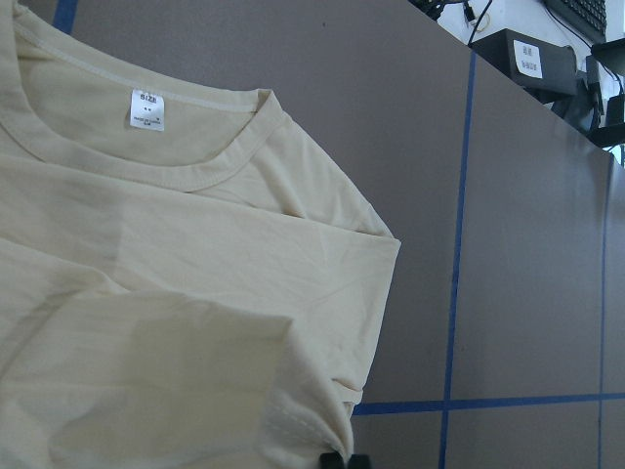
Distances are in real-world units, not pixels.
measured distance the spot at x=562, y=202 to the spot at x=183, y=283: 0.578m
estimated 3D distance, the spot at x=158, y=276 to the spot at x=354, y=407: 0.205m
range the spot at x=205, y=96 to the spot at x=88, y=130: 0.083m
